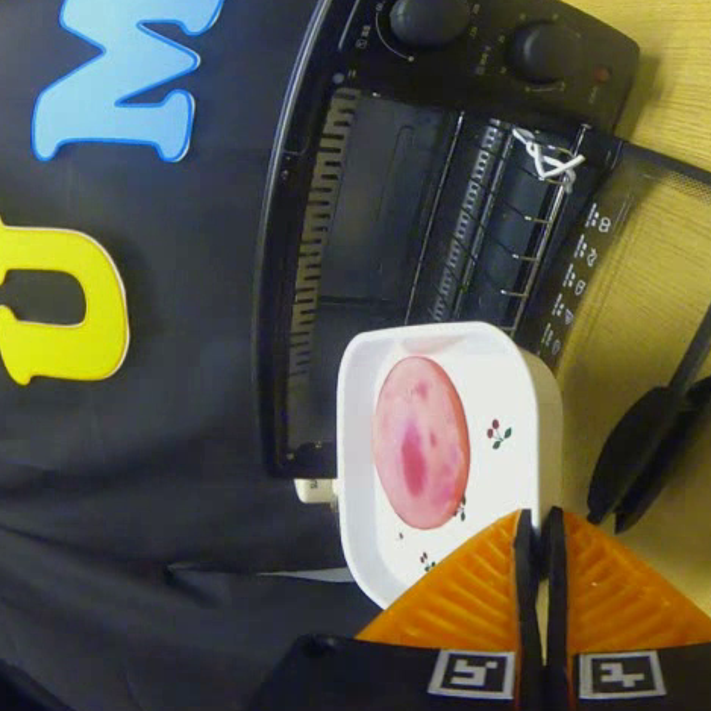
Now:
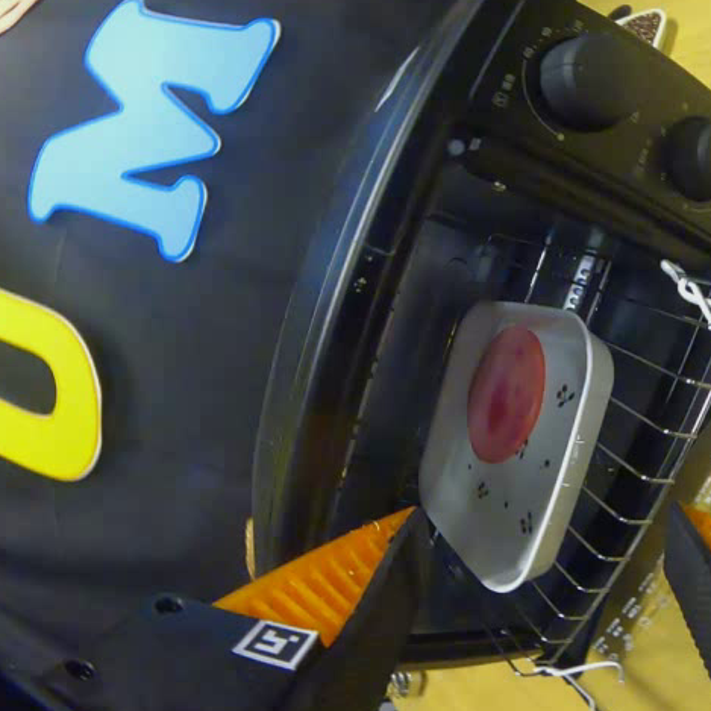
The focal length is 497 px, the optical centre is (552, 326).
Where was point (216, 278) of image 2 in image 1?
[211, 167]
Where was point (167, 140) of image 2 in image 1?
[152, 66]
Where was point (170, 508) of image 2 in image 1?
[193, 379]
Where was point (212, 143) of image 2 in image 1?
[193, 59]
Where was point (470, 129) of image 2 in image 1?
[346, 65]
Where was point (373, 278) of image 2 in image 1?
[293, 170]
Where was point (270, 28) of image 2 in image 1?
out of view
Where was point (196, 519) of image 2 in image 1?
[217, 384]
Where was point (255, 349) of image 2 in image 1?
[253, 224]
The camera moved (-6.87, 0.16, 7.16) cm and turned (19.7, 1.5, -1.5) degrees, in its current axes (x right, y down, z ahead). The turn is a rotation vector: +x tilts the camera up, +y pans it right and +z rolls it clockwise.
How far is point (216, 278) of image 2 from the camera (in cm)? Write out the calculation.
Same point in image 1: (211, 167)
Lens distortion: too large to triangulate
Depth by eye: about 50.0 cm
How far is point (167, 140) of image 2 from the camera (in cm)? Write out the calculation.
Same point in image 1: (152, 66)
Lens distortion: too large to triangulate
Depth by eye: about 43.1 cm
